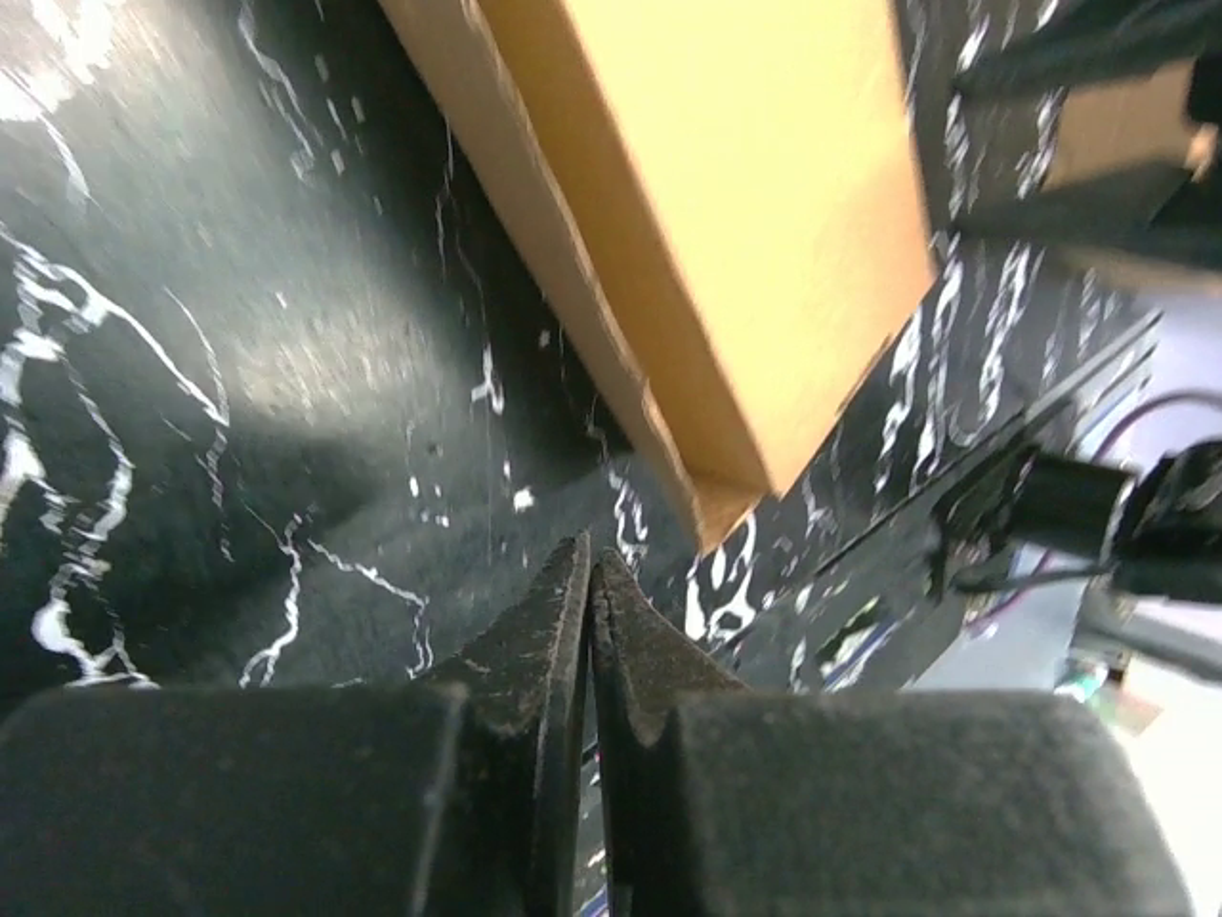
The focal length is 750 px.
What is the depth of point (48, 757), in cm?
3.1
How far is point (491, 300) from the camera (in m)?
0.18
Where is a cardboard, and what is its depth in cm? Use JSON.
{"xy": [697, 172], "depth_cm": 14.4}
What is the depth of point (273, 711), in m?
0.03
